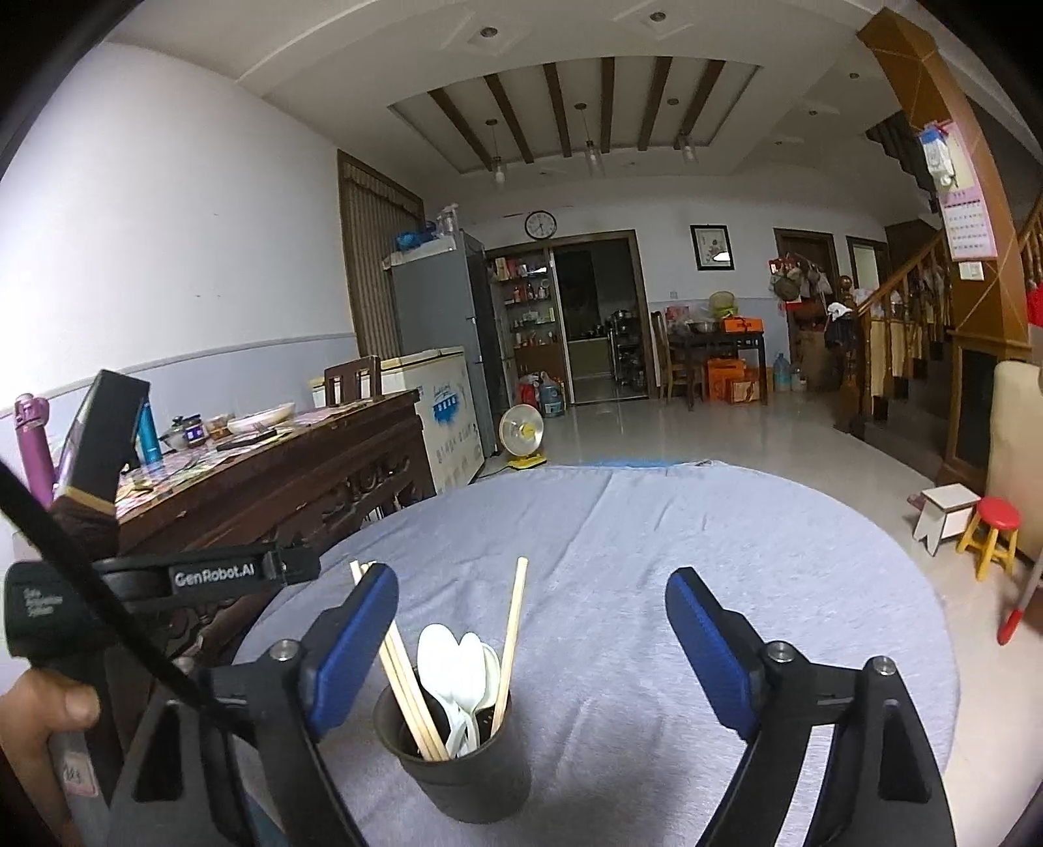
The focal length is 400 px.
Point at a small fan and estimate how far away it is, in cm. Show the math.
Pixel: (519, 425)
Opposite edges: (501, 442), (544, 431)
Apparent size = sqrt((544 - 501)^2 + (442 - 431)^2) = 44 px
Actual size ≈ 29.5 cm
Depth = focal length * actual size / apparent size = 400 * 29.5 / 44 = 268.2 cm
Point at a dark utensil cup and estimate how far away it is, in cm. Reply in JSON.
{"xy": [483, 786], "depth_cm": 16.6}
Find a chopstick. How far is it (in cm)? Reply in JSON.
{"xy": [497, 710], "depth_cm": 18.3}
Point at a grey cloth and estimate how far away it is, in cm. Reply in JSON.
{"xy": [631, 757], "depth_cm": 21.7}
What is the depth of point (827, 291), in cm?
360.2
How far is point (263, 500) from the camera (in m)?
0.483
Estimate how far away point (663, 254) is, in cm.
389.3
